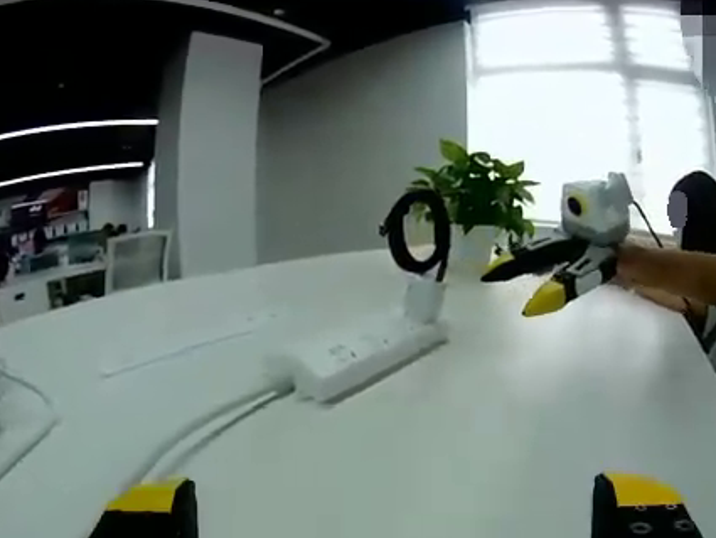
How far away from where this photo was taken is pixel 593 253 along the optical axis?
33.5 centimetres

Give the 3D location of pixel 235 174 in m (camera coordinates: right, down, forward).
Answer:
(-1.082, -0.850, 2.954)

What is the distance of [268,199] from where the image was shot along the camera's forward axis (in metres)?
3.805

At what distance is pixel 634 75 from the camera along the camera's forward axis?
150.2 centimetres

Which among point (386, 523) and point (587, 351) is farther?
point (587, 351)

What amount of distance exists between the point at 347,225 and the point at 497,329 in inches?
107.14

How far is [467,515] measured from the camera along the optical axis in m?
0.144

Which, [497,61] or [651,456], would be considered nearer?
[651,456]

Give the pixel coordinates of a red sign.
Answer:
[63,201]

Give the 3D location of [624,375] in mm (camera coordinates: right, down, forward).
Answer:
(272, 100, 279)

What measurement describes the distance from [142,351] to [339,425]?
302mm

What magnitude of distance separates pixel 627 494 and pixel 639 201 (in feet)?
7.573

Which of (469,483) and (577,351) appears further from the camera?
(577,351)

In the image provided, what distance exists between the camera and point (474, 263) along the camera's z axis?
0.920 meters

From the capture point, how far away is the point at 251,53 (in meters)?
2.738

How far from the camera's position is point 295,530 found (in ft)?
0.457

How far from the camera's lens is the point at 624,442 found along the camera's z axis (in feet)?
0.582

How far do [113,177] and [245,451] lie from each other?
6.346m
